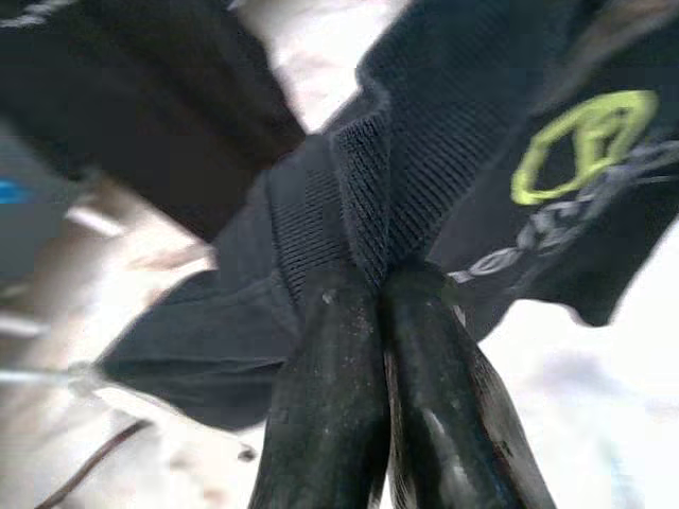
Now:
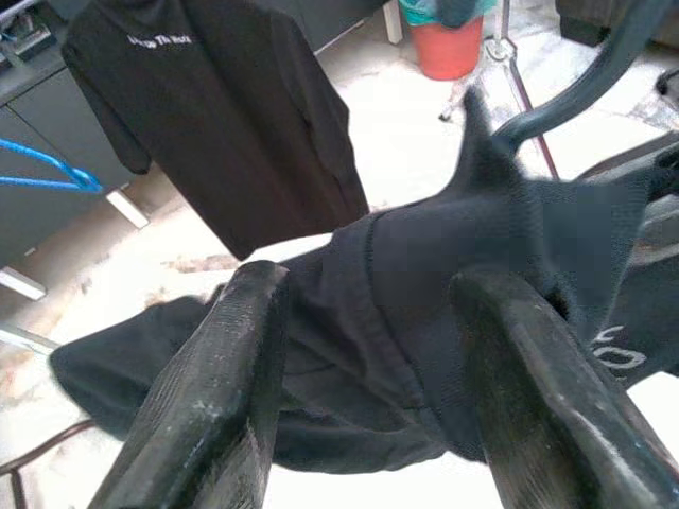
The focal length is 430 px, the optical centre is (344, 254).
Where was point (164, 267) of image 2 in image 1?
[151, 268]
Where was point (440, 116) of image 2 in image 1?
hidden
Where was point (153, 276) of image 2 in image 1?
[142, 279]
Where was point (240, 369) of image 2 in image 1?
on the gripper
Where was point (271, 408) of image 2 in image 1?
on the gripper
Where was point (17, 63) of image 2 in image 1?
out of view
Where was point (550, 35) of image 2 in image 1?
out of view
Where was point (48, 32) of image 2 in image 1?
out of view
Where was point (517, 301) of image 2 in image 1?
on the gripper
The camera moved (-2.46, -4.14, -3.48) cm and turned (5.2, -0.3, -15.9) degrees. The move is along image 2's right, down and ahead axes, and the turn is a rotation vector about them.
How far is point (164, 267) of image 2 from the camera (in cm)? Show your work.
In image 1: (151, 268)
Lens distortion: small
Without the rotation = (151, 268) rotated by (-5.2, 0.3, 15.9) degrees = (152, 253)
Parallax in y = 253 − 267 = -14 px
Pixels from centre = 253 − 254 = -1 px
Depth = (focal length × move down − pixels from centre × move ahead) / parallax = (430 × (-4.14) − (-1) × (-3.48)) / (-14) = (-1780.2 − 3.48) / (-14) = -1783.68 / (-14) = 127.4 cm
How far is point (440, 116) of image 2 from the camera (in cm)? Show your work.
In image 1: hidden, so can't triangulate
Depth by eye ≈ 125.2 cm
